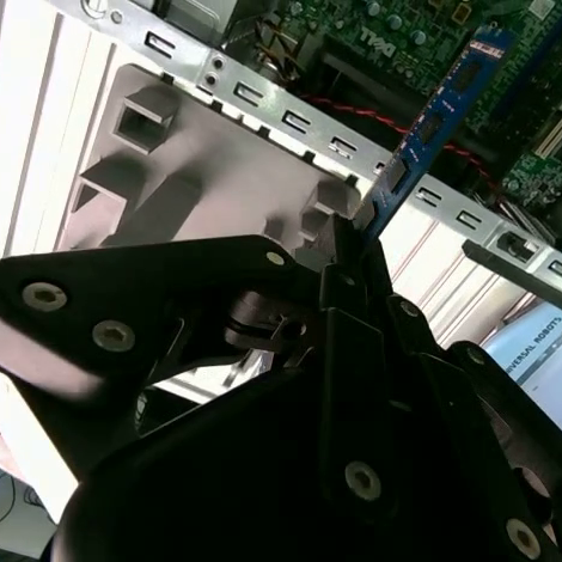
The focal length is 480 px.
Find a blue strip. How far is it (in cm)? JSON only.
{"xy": [475, 68], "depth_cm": 13.4}
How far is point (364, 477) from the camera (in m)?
0.068
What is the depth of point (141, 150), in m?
0.329
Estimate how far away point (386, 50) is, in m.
0.319
